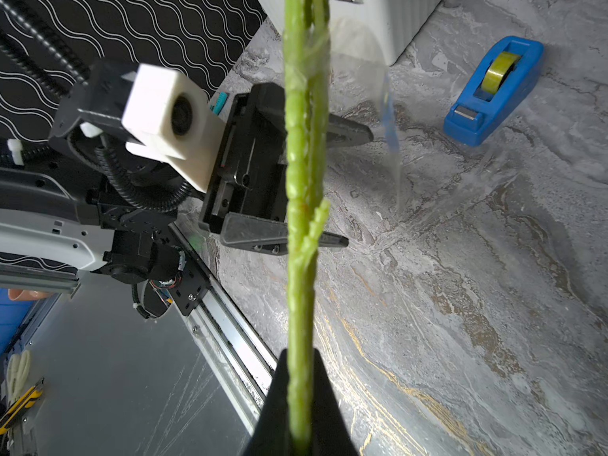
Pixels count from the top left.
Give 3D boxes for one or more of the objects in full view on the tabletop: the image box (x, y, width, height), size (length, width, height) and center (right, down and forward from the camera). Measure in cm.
blue tape dispenser: [444, 36, 100, 110], [12.4, 5.9, 5.8], [23.8, -15.8, 33.0] cm

